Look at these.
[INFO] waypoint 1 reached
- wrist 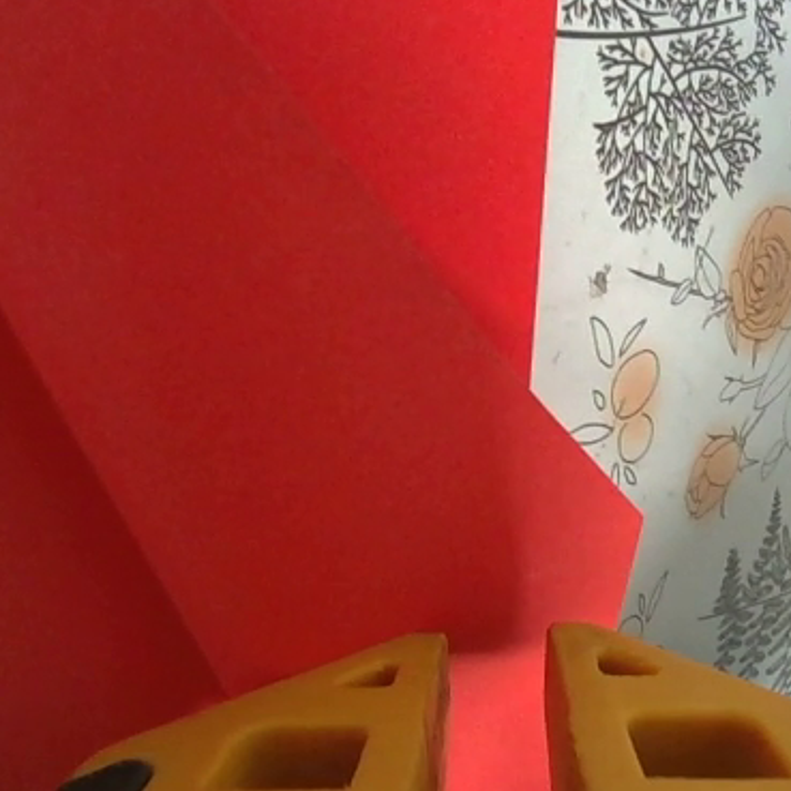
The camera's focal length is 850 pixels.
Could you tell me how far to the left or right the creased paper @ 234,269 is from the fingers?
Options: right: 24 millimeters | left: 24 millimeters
left: 24 millimeters
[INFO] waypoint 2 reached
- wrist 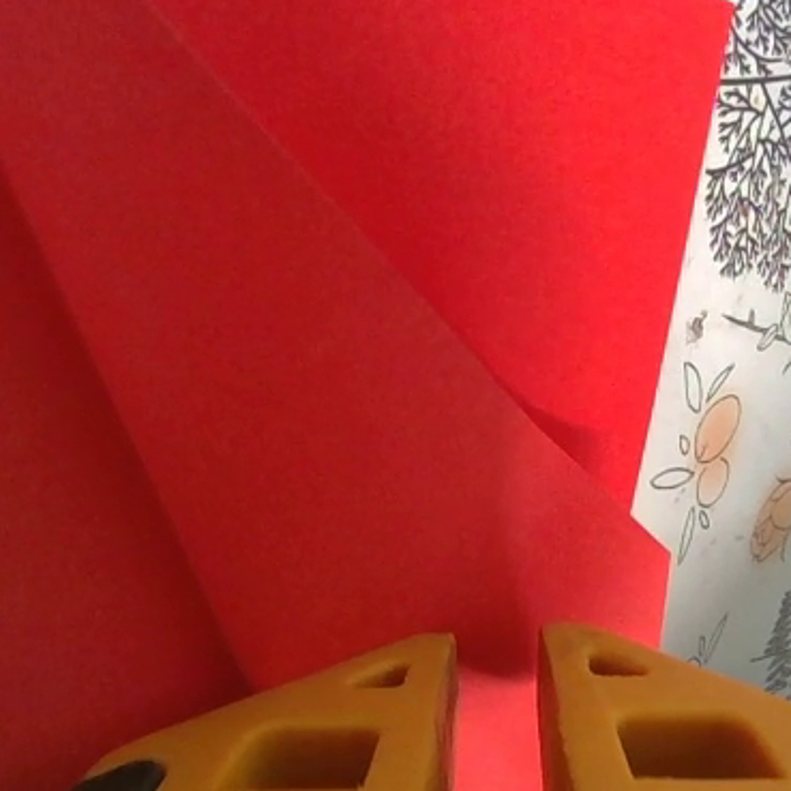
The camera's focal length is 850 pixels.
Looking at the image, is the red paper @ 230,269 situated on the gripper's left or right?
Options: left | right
left
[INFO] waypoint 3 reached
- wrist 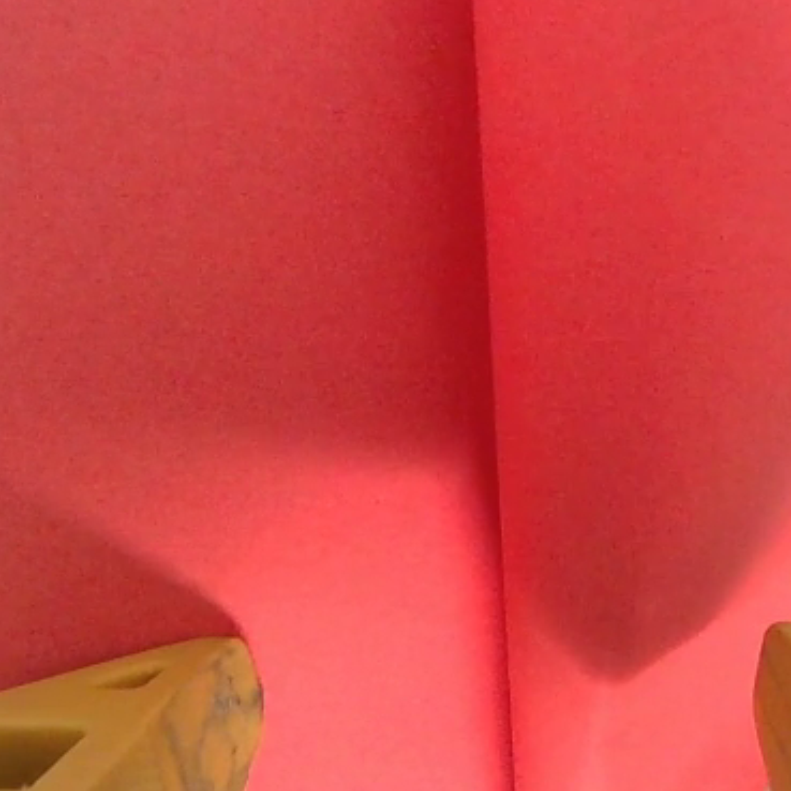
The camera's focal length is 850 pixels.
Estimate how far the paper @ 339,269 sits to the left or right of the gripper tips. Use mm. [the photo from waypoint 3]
left: 16 millimeters
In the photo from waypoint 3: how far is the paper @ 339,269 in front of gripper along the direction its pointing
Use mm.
8 millimeters
